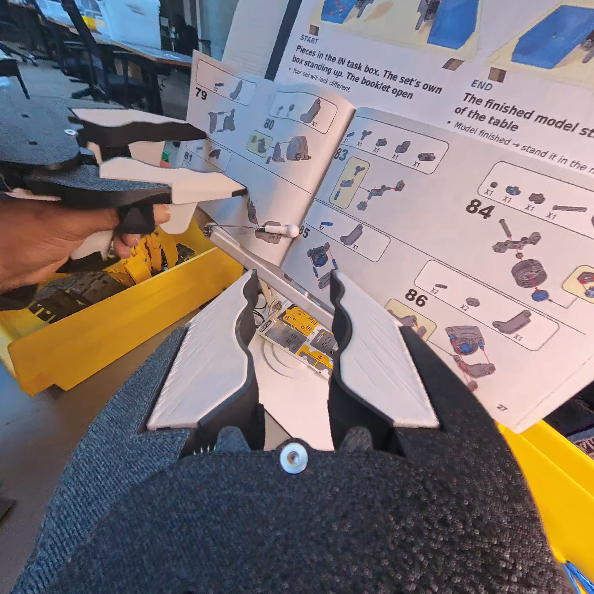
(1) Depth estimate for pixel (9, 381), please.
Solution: About 26.4 cm.
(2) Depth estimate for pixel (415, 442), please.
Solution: About 5.8 cm.
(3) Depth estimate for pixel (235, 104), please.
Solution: About 20.7 cm.
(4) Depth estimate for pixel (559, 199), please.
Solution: About 12.8 cm.
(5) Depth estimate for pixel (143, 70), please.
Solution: About 278.4 cm.
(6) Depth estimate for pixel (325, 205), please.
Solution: About 18.3 cm.
